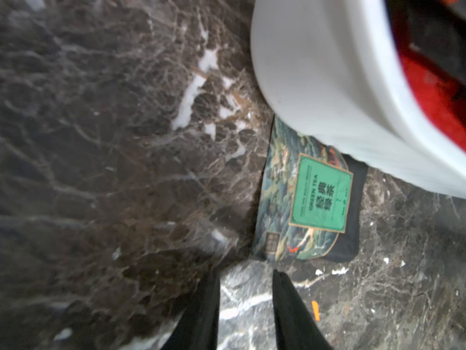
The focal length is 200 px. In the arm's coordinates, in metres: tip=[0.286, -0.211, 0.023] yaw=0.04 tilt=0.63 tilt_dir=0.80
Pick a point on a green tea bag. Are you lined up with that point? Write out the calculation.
Green tea bag: pixel (304, 206)
Going straight down, the gripper lands at: (238, 271)
Error right in the image ≈ 0.037 m
Error up in the image ≈ 0.031 m
Image right, in the arm's axes = (cos(yaw), sin(yaw)) = (cos(0.04), sin(0.04)) = (0.999, 0.040)
Image up, in the arm's axes = (-sin(yaw), cos(yaw)) = (-0.040, 0.999)
Move = error right · image right + error up · image up = 0.037 · (0.999, 0.040) + 0.031 · (-0.040, 0.999) = (0.036, 0.032) m
Target = tip + move = (0.286, -0.211) + (0.036, 0.032) = (0.322, -0.179) m
Distance to move = √(0.036² + 0.032²) = 0.048 m
Lined up (within 0.02 m)? 0.048 ≥ 0.02, so no
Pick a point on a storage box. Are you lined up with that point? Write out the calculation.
Storage box: pixel (319, 91)
Going straight down, the gripper lands at: (238, 271)
Error right in the image ≈ 0.008 m
Error up in the image ≈ 0.076 m
Image right, in the arm's axes = (cos(yaw), sin(yaw)) = (cos(0.04), sin(0.04)) = (0.999, 0.040)
Image up, in the arm's axes = (-sin(yaw), cos(yaw)) = (-0.040, 0.999)
Move = error right · image right + error up · image up = 0.008 · (0.999, 0.040) + 0.076 · (-0.040, 0.999) = (0.005, 0.076) m
Target = tip + move = (0.286, -0.211) + (0.005, 0.076) = (0.291, -0.135) m
Distance to move = √(0.005² + 0.076²) = 0.076 m
Lined up (within 0.02 m)? 0.076 ≥ 0.02, so no
